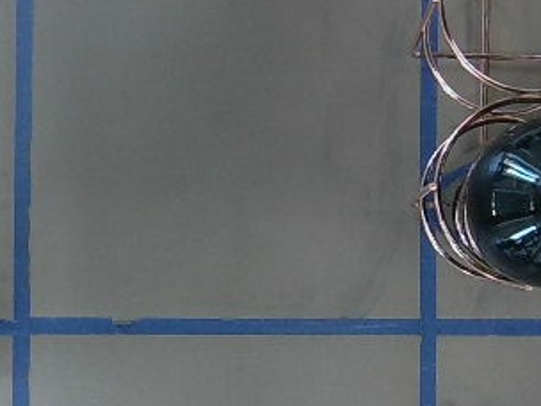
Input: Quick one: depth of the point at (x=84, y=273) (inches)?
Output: 19.7in.
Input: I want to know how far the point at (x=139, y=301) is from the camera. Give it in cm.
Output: 49.7cm.
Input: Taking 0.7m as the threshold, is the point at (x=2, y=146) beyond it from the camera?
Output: Nope.
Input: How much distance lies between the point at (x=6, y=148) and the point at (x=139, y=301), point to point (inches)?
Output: 4.8in.
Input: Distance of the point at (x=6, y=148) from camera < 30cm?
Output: Nope.
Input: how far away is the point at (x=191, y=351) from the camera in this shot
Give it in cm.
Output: 49.2cm.
